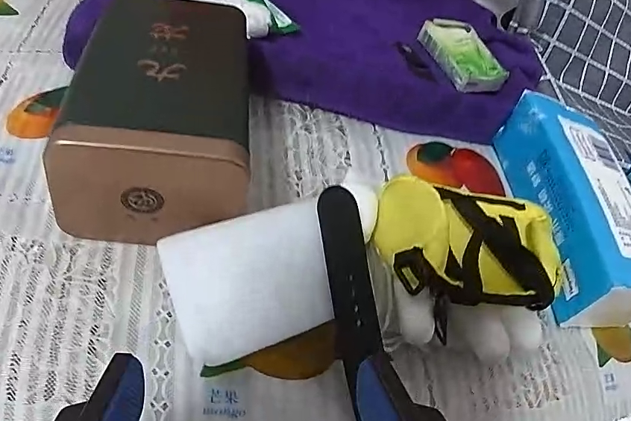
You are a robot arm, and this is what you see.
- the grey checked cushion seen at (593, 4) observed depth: 13.4in
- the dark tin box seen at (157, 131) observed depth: 6.5in
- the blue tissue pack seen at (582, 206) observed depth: 8.6in
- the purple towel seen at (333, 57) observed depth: 10.4in
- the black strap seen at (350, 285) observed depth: 7.2in
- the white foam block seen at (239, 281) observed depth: 6.5in
